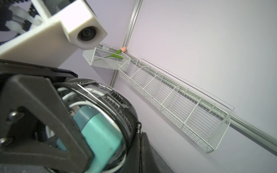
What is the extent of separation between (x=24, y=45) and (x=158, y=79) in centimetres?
57.7

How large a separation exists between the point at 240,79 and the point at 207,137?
265 mm

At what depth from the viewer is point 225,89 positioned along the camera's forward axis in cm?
40.0

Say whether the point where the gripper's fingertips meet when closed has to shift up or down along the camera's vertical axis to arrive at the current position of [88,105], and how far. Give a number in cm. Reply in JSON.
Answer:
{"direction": "up", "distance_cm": 3.4}

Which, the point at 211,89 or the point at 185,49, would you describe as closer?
the point at 211,89

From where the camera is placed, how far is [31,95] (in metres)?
0.067

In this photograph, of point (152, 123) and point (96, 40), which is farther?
point (152, 123)

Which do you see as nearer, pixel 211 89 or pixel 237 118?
pixel 237 118

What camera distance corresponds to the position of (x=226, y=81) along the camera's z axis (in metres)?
0.397

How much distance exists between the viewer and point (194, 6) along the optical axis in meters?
0.475

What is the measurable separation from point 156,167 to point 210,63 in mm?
504

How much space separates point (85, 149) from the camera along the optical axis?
0.071 m

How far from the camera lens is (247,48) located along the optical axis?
1.184 feet

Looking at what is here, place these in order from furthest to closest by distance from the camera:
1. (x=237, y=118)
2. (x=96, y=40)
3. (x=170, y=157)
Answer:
(x=170, y=157), (x=237, y=118), (x=96, y=40)

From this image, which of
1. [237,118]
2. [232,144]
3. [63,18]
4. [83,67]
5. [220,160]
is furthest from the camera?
[83,67]

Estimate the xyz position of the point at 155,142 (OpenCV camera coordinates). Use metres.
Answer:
(0.104, 0.347, 0.618)

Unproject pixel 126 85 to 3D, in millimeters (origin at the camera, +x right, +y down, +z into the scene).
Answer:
(-103, 8, 813)

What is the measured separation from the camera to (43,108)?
0.068 metres

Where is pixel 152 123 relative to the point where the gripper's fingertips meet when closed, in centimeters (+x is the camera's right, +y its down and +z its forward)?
(9.1, 19.4, 54.4)

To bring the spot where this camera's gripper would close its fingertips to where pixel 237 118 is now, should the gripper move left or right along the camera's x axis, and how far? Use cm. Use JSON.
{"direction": "right", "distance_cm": 36.4}

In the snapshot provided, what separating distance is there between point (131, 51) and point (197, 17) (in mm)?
454

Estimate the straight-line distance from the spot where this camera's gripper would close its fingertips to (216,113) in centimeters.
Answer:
46.1

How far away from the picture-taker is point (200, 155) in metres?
0.459

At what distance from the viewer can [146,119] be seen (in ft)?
2.218

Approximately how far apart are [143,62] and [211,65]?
1.267 feet

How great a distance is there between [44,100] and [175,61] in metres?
0.551

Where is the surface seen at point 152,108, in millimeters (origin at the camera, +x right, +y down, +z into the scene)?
(90, 148, 648)
